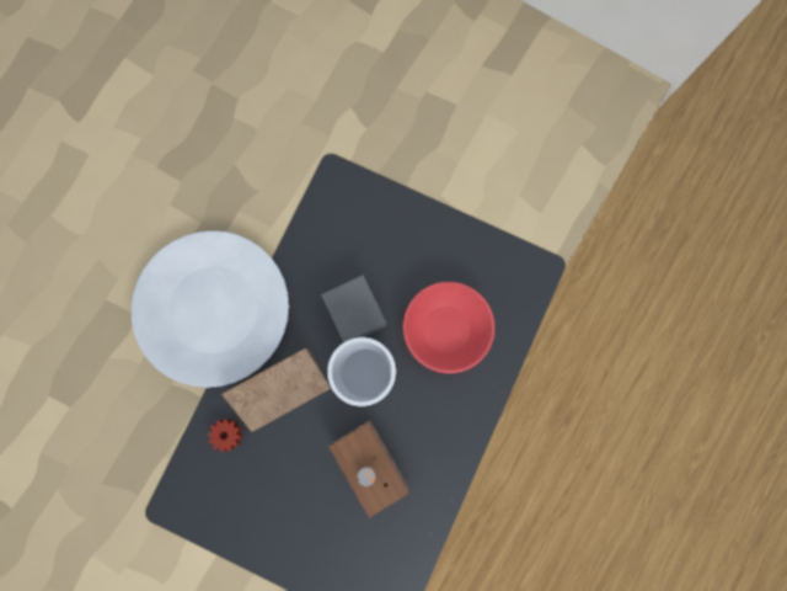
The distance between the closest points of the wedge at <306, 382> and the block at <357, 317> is 4.7 cm.
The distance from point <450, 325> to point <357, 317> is 13.3 cm.
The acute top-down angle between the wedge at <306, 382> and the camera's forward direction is 61 deg.
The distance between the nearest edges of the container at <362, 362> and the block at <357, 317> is 0.7 cm.
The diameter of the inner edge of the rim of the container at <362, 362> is 7.2 cm.
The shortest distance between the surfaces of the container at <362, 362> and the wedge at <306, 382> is 1.5 cm.
